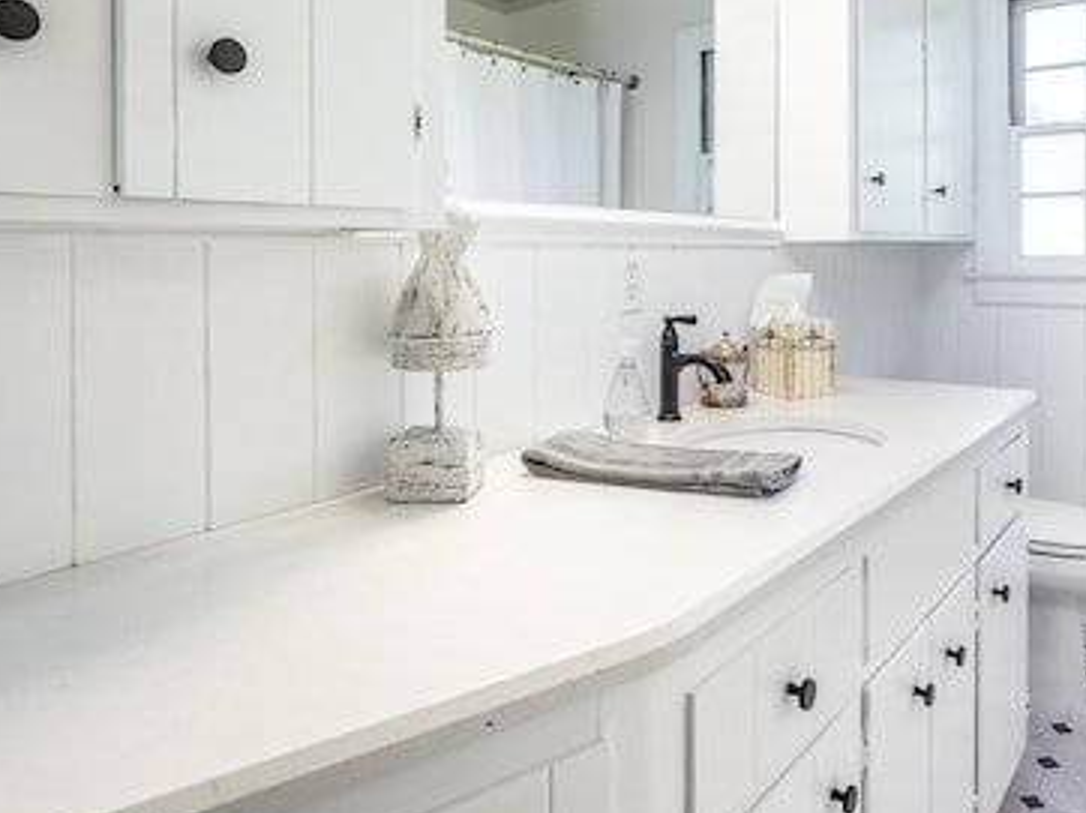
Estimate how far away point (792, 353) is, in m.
2.125
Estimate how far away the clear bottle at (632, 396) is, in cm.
158.8
